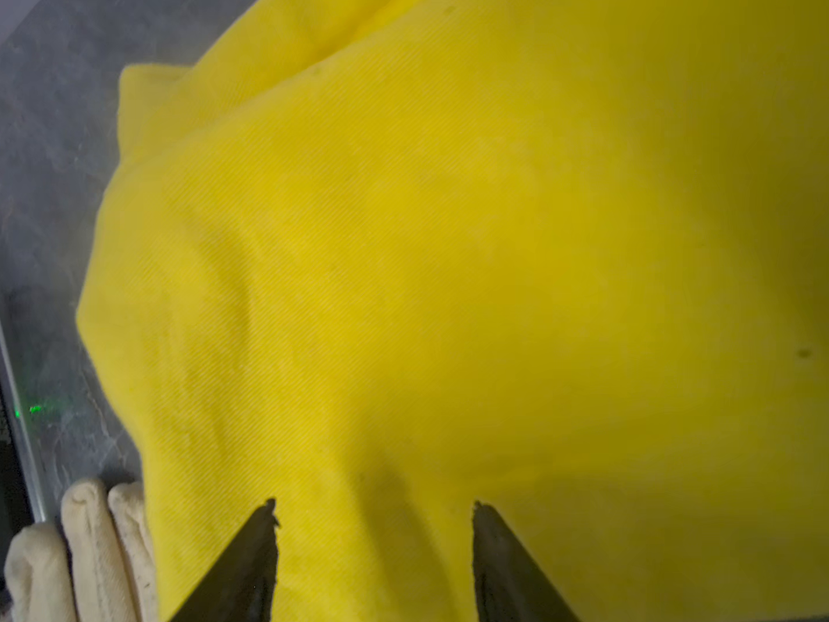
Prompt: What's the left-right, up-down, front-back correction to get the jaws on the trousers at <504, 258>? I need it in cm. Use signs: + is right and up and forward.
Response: [+4.1, +4.8, +5.2]

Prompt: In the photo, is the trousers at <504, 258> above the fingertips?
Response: yes

